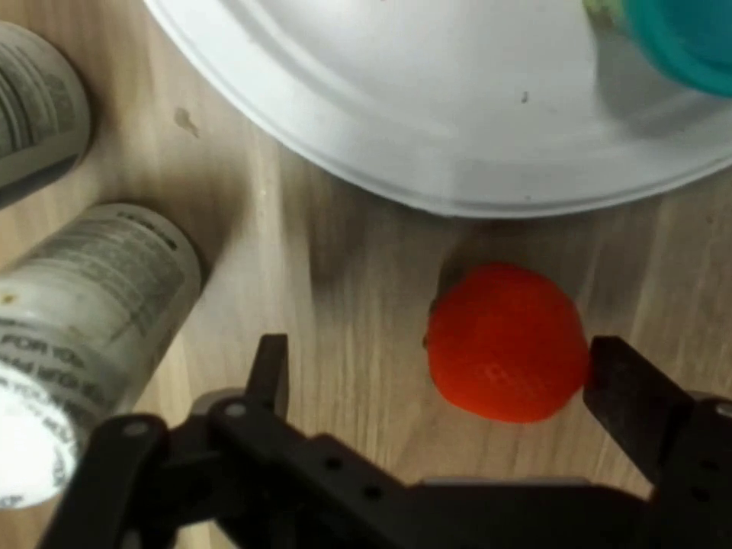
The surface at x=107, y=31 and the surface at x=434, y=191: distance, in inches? 4.0 inches or so.
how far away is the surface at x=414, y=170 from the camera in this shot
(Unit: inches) It's 5.9 inches away.
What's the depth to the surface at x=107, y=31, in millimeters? About 153 millimeters.
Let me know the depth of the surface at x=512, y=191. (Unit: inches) 6.0 inches.
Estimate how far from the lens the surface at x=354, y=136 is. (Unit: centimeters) Somewhere near 14.5 centimeters.
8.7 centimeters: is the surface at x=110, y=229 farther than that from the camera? Yep
